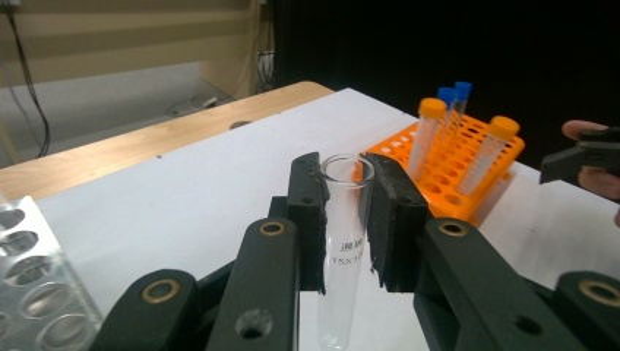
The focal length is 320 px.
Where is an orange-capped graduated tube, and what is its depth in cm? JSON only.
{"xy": [502, 127], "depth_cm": 26.1}
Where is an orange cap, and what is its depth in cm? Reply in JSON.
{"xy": [432, 108], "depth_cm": 27.4}
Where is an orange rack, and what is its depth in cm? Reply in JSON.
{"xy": [446, 164], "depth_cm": 35.4}
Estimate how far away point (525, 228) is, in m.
0.361
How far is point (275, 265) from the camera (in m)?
0.062
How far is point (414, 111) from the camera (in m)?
1.214
